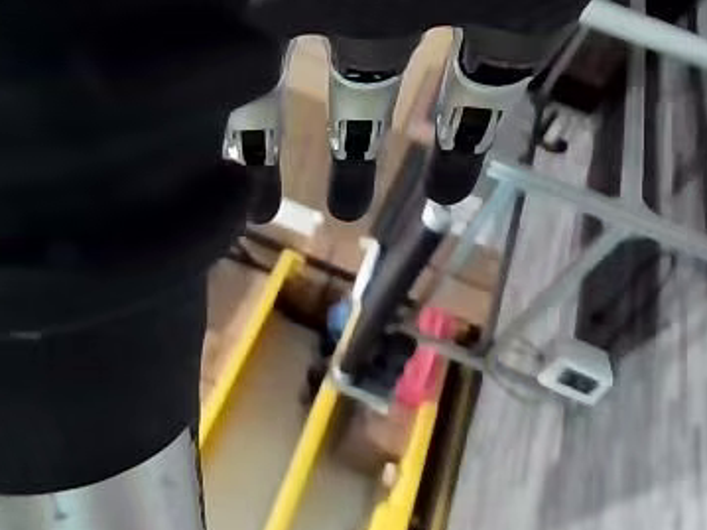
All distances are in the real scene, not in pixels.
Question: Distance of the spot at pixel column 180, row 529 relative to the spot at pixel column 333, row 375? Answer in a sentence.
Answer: I'd say 1436 millimeters.

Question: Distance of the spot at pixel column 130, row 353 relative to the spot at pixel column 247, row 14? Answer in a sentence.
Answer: I'd say 48 millimeters.

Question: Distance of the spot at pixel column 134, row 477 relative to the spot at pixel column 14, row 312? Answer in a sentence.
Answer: I'd say 61 millimeters.

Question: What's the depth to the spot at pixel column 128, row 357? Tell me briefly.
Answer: Estimated at 82 millimeters.

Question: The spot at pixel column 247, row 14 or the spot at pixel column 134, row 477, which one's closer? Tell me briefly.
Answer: Closer: the spot at pixel column 247, row 14

